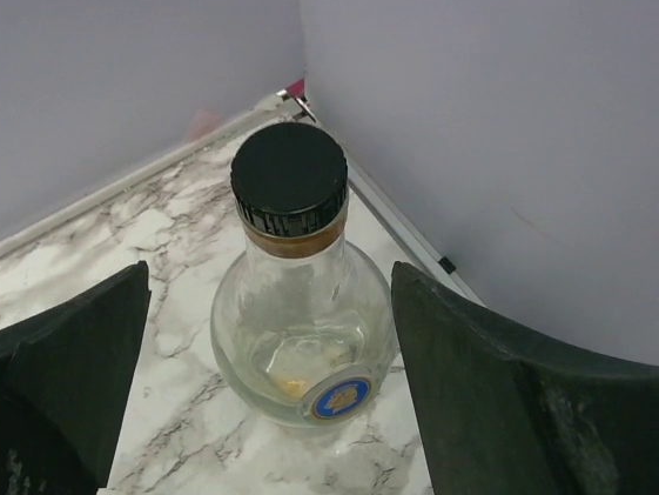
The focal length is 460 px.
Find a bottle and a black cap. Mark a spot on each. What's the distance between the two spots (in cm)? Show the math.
Bottle: at (302, 329), depth: about 16.5 cm
Black cap: at (289, 172), depth: about 10.8 cm
Offset across the image: about 5.1 cm
Depth offset = 16.5 - 10.8 = 5.7 cm
Distance = sqrt(offset across the image^2 + depth offset^2) = sqrt(5.1^2 + 5.7^2) = 7.6 cm
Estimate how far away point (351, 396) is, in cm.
19.0
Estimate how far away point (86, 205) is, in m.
0.41
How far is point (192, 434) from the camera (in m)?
0.31
